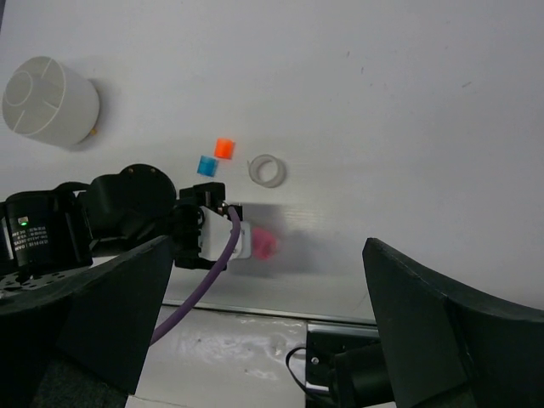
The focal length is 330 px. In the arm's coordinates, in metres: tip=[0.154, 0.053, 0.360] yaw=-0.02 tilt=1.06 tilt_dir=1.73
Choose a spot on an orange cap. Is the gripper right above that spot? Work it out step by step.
Orange cap: pixel (225, 144)
Going straight down, the gripper lands at: (350, 252)
Gap right in the picture ≈ -0.196 m
Gap up in the picture ≈ 0.174 m
Picture right, in the arm's axes = (cos(yaw), sin(yaw)) = (cos(-0.02), sin(-0.02)) = (1.000, -0.020)
Picture up, in the arm's axes = (-sin(yaw), cos(yaw)) = (0.020, 1.000)
Move = gap right × picture right + gap up × picture up = -0.196 × (1.000, -0.020) + 0.174 × (0.020, 1.000) = (-0.193, 0.178) m
Goal = tip + move = (0.154, 0.053) + (-0.193, 0.178) = (-0.039, 0.231) m
Distance to move = √((-0.193)² + 0.178²) = 0.263 m
Lined up (within 0.02 m)? 0.263 ≥ 0.02, so no
